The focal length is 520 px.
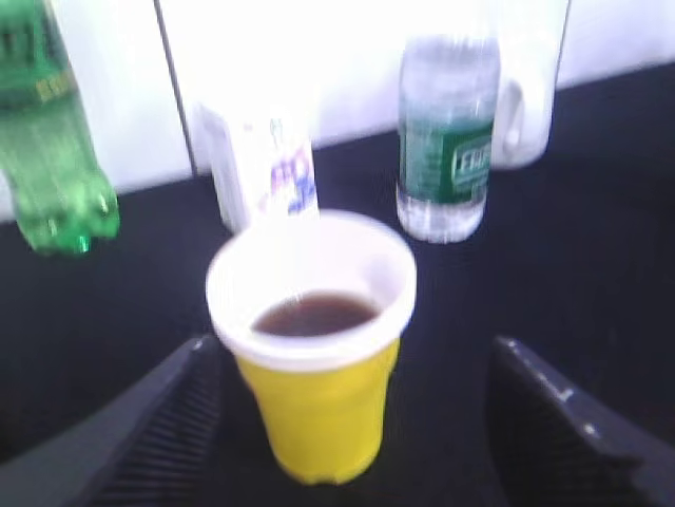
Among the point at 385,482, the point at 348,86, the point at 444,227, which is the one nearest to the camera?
the point at 385,482

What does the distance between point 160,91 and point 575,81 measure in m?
0.440

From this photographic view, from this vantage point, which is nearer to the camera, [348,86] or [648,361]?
[648,361]

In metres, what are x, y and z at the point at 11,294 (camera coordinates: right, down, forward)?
(-0.197, 0.035, 0.315)

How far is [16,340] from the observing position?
280mm

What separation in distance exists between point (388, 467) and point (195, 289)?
15.8 centimetres

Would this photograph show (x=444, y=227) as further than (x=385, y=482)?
Yes

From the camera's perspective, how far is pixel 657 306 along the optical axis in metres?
0.273

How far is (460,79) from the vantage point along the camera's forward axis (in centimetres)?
29.6

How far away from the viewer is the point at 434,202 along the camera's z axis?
1.079 feet

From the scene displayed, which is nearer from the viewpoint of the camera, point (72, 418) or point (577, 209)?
point (72, 418)

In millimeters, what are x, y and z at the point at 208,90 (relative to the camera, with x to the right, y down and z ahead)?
(-106, -120, 429)

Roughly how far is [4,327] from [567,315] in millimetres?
304

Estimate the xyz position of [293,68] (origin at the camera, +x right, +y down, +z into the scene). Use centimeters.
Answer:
(-3.8, -14.6, 45.2)

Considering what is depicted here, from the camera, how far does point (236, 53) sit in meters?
0.425

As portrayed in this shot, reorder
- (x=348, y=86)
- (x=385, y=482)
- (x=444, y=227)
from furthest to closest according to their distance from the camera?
(x=348, y=86) > (x=444, y=227) > (x=385, y=482)

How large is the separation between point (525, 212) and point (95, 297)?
281 mm

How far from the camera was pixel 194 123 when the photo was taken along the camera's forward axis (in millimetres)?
436

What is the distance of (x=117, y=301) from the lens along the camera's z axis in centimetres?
30.2

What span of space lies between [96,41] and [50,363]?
0.784ft

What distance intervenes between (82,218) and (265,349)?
0.245 meters

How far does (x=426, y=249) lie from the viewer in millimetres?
331

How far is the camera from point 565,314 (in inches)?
10.71
